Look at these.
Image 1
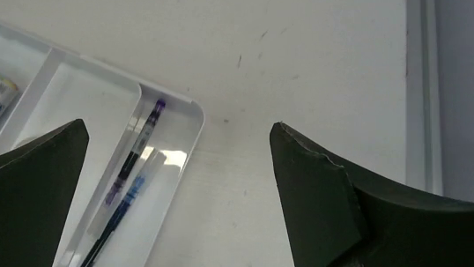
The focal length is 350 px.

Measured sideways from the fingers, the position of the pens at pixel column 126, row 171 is 2 inches left.
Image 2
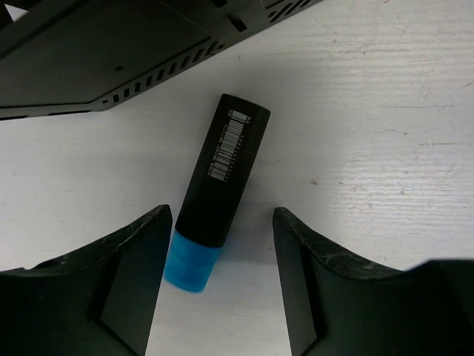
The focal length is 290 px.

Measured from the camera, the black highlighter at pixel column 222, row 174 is 5 inches away.
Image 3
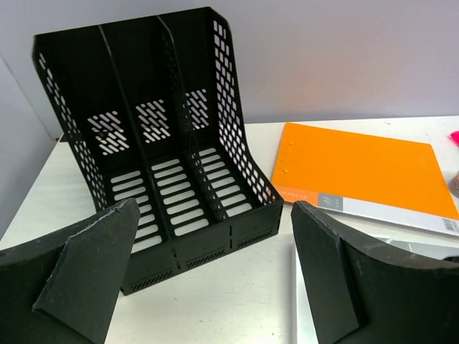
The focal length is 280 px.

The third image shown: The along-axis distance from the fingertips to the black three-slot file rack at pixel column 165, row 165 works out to 12 inches.
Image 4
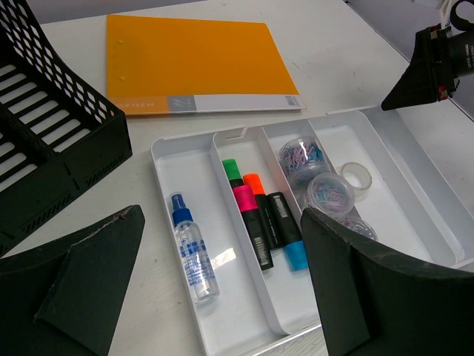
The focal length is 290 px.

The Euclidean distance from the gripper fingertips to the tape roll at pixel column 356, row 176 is 14 inches.
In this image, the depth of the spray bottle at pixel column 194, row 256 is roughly 13 inches.
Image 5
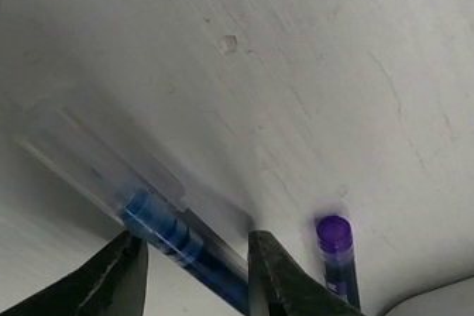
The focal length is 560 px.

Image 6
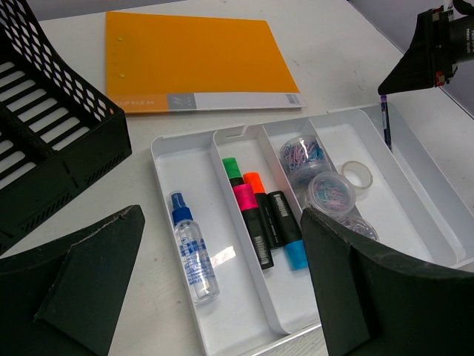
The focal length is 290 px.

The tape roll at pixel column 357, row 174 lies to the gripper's right.
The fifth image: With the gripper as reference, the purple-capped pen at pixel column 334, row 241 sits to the right.
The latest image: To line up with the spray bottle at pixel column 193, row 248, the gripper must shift left.
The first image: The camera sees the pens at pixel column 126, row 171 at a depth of 13 inches.
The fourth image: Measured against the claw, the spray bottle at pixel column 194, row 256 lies left.
